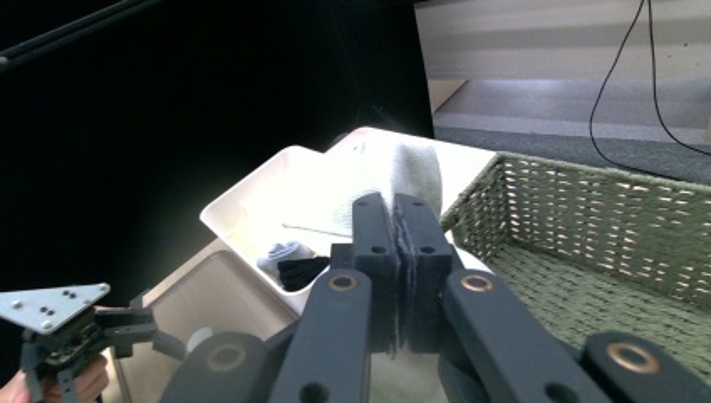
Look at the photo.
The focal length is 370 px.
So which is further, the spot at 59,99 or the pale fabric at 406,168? The spot at 59,99.
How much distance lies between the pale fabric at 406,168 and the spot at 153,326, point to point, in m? 0.385 m.
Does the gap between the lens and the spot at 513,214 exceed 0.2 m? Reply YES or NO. YES.
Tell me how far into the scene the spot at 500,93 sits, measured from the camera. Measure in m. 1.935 m.
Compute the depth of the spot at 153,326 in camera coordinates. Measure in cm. 39.9 cm.
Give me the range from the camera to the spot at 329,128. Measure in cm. 163.3 cm.
